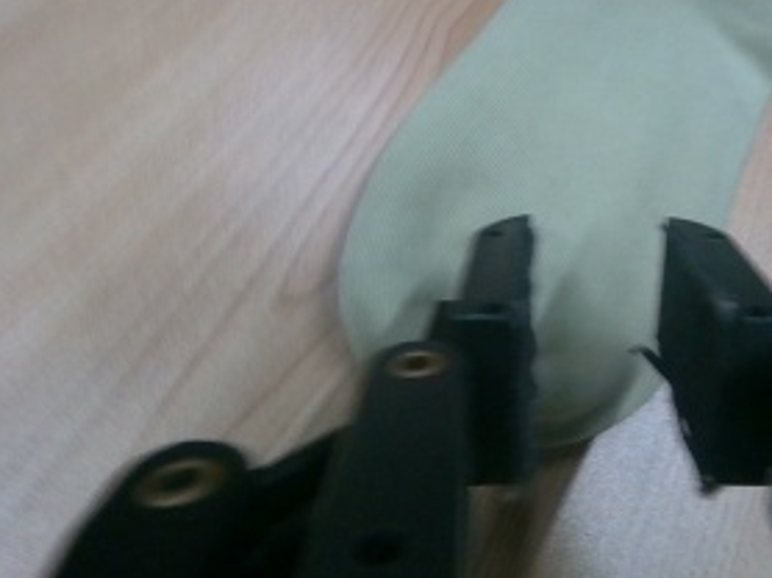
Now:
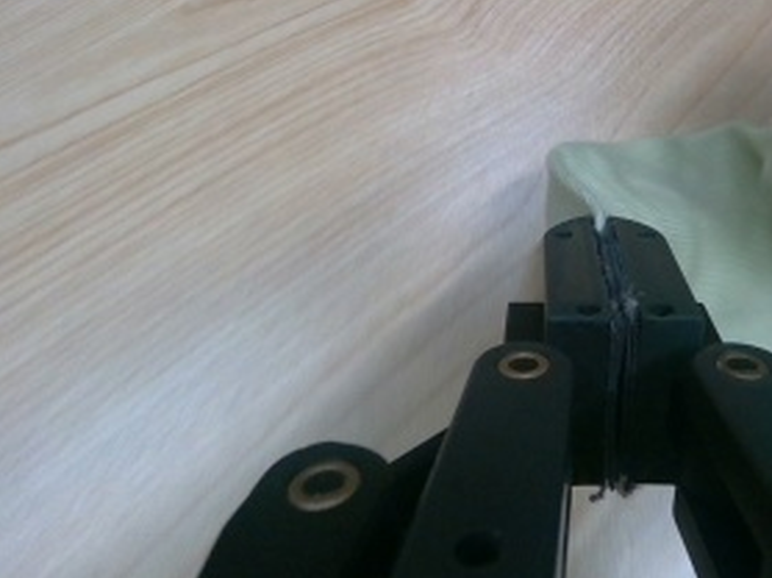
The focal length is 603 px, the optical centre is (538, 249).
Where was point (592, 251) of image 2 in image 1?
on the gripper
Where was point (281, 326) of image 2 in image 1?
out of view
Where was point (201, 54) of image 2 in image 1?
out of view
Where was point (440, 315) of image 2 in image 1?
out of view
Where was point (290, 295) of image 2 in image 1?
out of view
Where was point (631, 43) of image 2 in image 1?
out of view
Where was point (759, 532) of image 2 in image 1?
on the gripper
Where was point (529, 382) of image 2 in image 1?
on the gripper
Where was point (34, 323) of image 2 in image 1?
out of view
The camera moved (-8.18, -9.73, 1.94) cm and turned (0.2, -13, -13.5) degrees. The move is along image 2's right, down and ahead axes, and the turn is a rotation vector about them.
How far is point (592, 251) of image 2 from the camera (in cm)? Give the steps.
Same point in image 1: it moves with the camera, so can't triangulate
Depth ≈ 9.6 cm
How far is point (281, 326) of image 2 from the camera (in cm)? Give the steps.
Same point in image 1: out of view, so can't triangulate
Depth ≈ 12.4 cm
